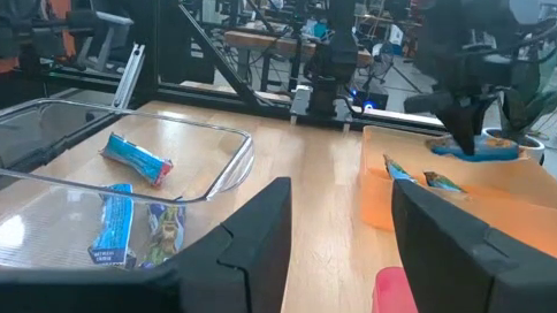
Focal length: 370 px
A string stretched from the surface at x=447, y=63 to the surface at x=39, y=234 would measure 49.3 centimetres.
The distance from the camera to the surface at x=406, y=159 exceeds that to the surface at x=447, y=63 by 11.0 centimetres.
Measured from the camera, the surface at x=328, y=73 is 71.1 centimetres away.
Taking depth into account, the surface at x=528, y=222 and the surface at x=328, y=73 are 43.4 centimetres apart.
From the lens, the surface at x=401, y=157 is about 57.5 centimetres away.
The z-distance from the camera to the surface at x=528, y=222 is 39.3 centimetres.
